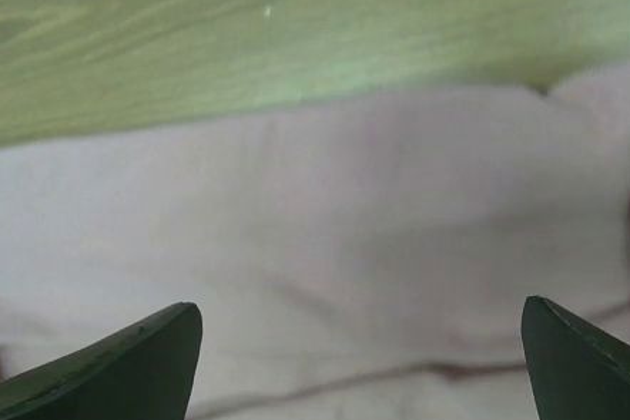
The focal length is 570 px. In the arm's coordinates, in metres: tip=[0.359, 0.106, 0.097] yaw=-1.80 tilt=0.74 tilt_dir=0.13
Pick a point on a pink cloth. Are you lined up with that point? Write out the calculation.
Pink cloth: pixel (358, 244)
Spot straight below the gripper: (422, 257)
Error right in the picture ≈ -0.026 m
Error up in the picture ≈ 0.004 m
Picture right, in the arm's axes = (cos(yaw), sin(yaw)) = (cos(-1.80), sin(-1.80)) = (-0.227, -0.974)
Picture up, in the arm's axes = (-sin(yaw), cos(yaw)) = (0.974, -0.227)
Move = error right * picture right + error up * picture up = -0.026 * (-0.227, -0.974) + 0.004 * (0.974, -0.227) = (0.010, 0.024) m
Goal = tip + move = (0.359, 0.106) + (0.010, 0.024) = (0.369, 0.130) m
Distance to move = sqrt(0.010^2 + 0.024^2) = 0.026 m
Lined up (within 0.02 m)? 0.026 >= 0.02, so no
